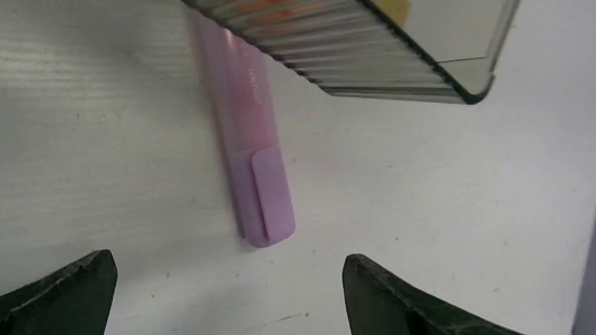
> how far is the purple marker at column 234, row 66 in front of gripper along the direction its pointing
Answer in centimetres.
7.1 cm
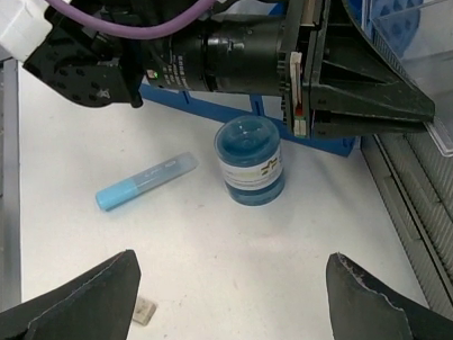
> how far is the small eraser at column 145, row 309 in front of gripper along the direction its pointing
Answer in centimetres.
10.7 cm
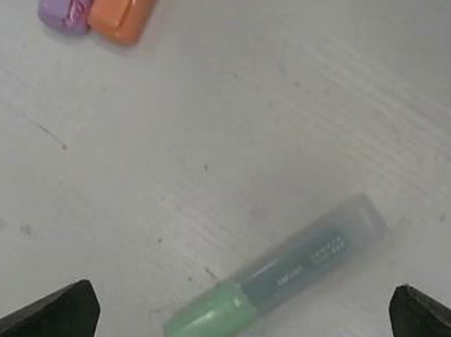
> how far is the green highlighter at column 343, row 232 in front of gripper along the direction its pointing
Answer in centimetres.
7.9 cm
